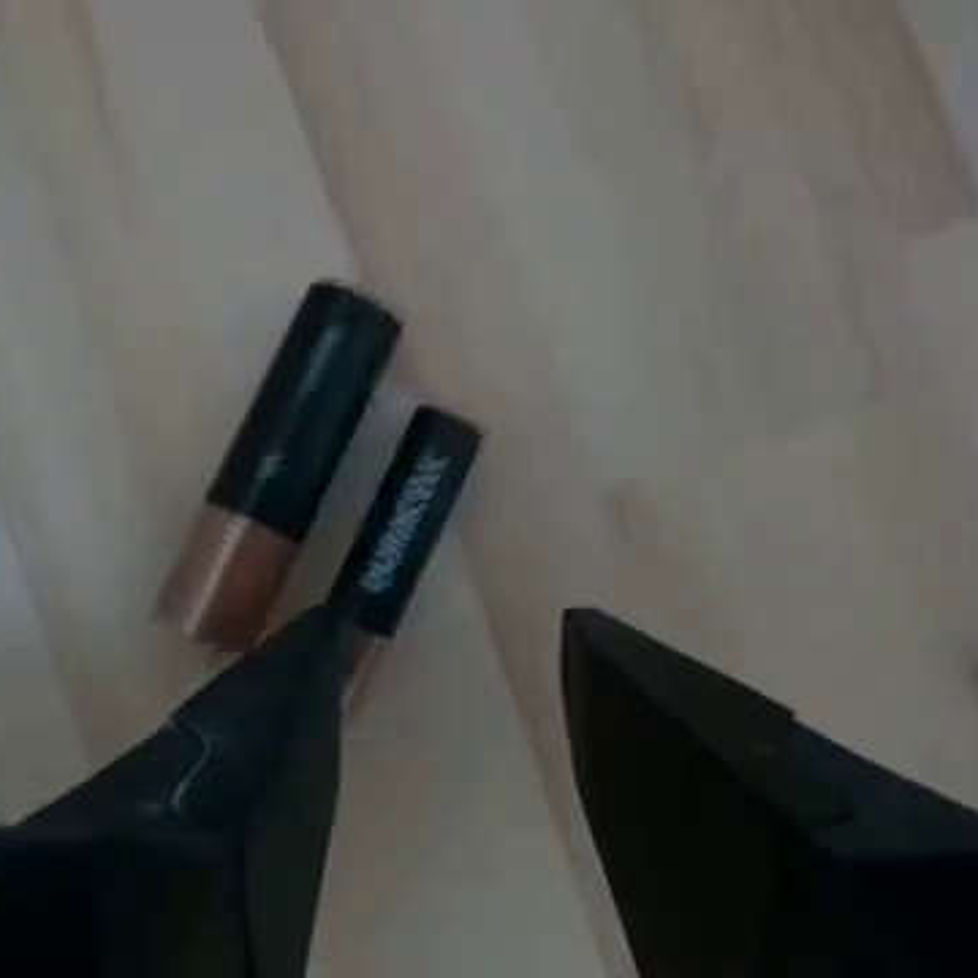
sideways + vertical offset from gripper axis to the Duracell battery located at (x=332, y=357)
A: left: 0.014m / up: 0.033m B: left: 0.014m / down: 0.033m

A: left: 0.014m / up: 0.033m

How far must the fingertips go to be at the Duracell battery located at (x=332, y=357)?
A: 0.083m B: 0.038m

B: 0.038m

